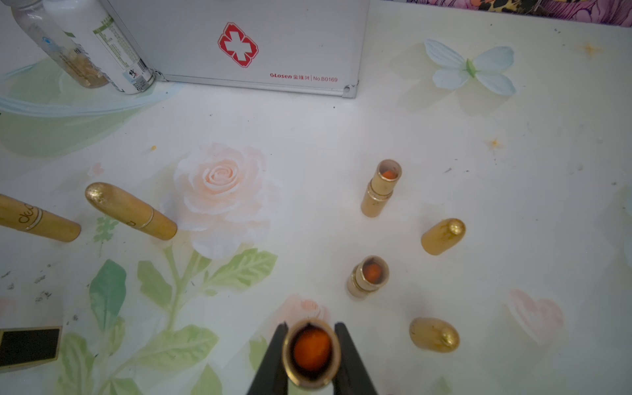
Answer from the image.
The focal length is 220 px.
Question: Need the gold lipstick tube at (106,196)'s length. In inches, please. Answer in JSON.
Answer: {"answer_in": 2.8}

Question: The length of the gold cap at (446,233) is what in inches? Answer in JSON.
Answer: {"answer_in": 1.5}

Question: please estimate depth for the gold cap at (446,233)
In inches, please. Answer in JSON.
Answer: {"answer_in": 6.3}

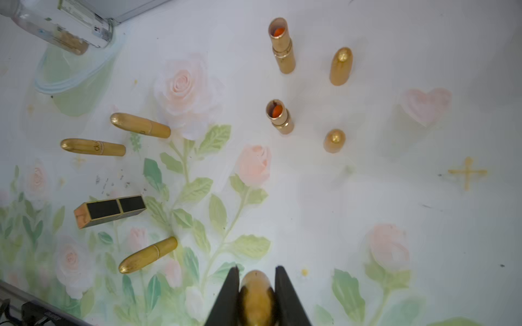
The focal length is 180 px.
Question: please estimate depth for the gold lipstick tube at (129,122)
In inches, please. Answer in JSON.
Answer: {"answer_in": 8.2}

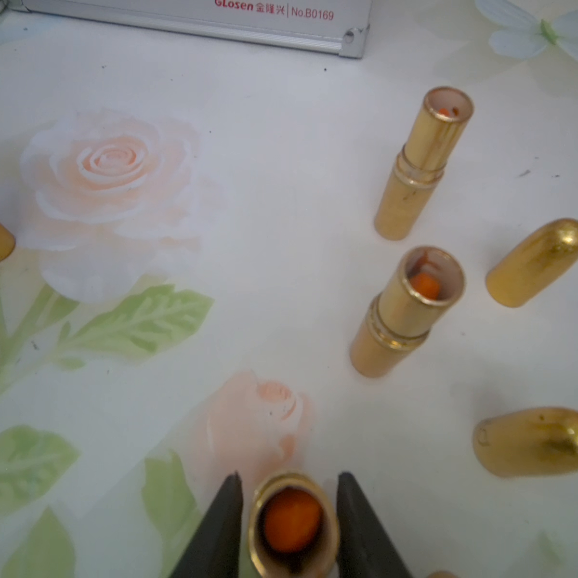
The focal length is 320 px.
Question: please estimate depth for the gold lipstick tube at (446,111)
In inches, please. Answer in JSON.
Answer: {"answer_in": 4.2}

